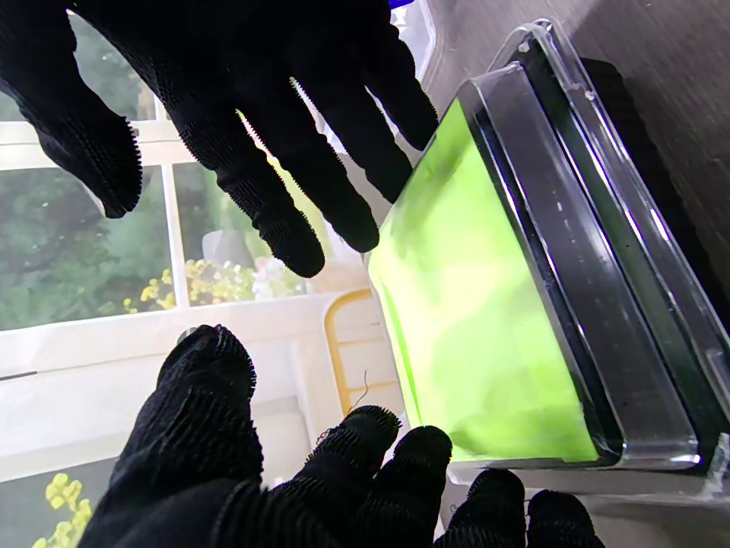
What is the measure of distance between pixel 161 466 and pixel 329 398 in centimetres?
37.0

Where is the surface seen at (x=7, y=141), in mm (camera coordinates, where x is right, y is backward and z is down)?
(-400, -459, -148)

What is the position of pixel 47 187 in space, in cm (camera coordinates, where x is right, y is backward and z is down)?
(-33.9, -43.8, -9.2)

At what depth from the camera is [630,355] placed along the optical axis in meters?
0.09

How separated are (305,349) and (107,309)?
190mm

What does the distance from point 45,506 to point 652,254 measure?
40.5 centimetres

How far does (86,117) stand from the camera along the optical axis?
0.358 feet

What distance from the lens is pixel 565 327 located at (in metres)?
0.10

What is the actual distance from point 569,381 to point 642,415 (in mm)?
16

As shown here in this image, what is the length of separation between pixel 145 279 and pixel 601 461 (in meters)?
0.42

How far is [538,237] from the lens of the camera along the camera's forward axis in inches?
4.25

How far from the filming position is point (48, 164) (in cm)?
45.7

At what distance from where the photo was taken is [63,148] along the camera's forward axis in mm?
108

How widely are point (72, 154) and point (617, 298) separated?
5.52 inches

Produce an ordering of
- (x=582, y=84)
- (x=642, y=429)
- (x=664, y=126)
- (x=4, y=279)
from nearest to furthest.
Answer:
(x=642, y=429) < (x=582, y=84) < (x=664, y=126) < (x=4, y=279)

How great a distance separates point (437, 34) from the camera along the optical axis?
0.827 feet

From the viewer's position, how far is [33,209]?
420 millimetres

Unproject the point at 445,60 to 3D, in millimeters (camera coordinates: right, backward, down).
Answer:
(47, -249, -125)

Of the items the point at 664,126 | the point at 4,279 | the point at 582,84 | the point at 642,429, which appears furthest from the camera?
the point at 4,279

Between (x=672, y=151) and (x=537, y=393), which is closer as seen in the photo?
(x=537, y=393)

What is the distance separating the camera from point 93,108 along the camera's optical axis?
11.1cm

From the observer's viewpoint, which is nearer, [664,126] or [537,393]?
[537,393]

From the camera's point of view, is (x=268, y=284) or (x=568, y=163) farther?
(x=268, y=284)
